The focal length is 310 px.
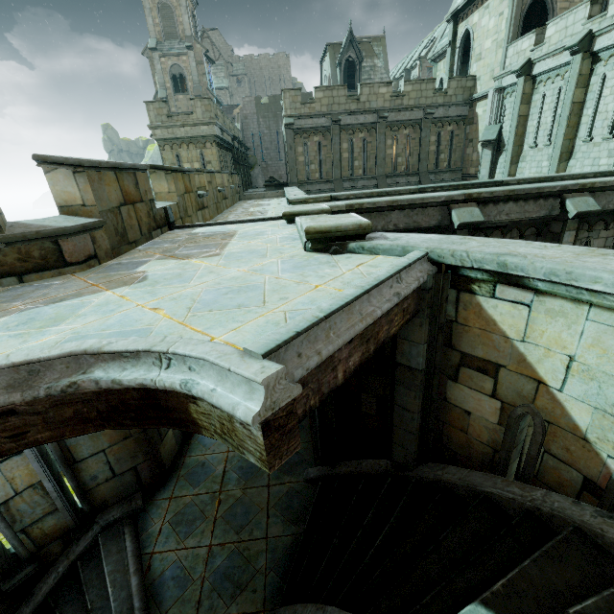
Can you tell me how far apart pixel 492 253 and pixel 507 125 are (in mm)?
21230

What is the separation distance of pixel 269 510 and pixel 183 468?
7.08ft

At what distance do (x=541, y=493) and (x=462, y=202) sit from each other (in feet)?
23.6

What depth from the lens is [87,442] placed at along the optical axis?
5055 mm

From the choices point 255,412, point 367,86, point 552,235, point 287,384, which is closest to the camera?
point 255,412

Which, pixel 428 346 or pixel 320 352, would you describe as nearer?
pixel 320 352

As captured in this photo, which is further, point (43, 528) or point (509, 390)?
point (43, 528)

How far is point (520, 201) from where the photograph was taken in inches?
336

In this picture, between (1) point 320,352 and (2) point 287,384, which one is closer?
(2) point 287,384

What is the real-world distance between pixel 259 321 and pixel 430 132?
24.7m

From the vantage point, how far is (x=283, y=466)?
6.34 metres

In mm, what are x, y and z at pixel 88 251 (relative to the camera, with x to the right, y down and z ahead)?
(-3185, -805, 4480)

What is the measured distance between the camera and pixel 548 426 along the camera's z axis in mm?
3297

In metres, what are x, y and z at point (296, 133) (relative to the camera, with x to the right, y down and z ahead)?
(-0.70, -11.98, 21.23)

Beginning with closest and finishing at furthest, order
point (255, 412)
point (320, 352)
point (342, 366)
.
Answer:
point (255, 412)
point (320, 352)
point (342, 366)

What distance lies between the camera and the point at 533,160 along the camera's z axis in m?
16.9

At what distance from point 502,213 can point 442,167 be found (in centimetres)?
1693

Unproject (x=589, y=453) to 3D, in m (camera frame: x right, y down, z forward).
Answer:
(2.77, 1.43, 3.01)

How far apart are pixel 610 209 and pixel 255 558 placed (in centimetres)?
1234

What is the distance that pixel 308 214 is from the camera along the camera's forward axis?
6.90 m

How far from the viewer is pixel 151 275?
12.8 feet

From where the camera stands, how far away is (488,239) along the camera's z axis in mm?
3730

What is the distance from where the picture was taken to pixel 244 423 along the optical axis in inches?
71.1
